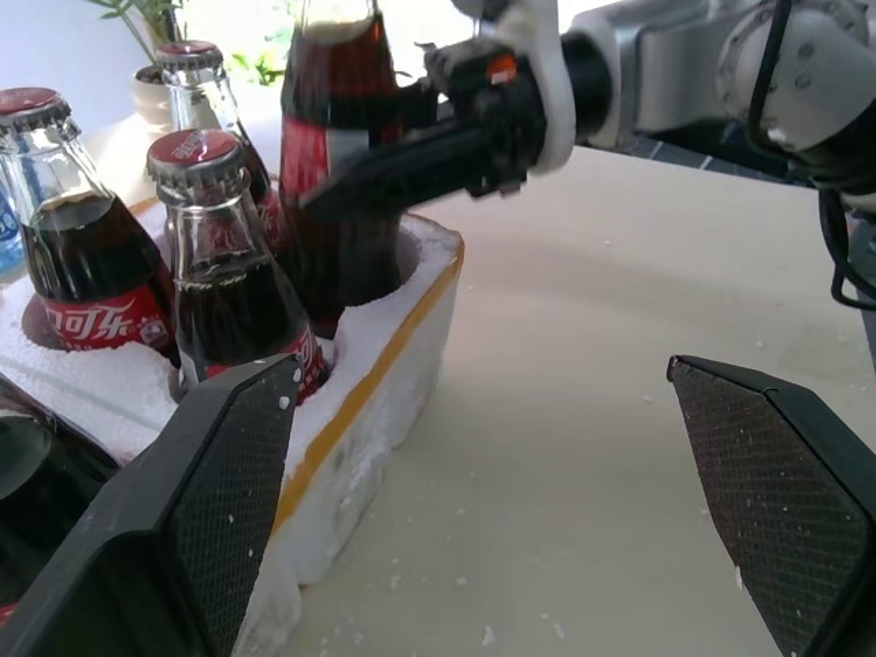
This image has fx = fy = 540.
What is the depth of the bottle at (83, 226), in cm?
19.5
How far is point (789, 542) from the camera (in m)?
0.069
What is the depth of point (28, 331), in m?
0.222
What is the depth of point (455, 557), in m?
0.255
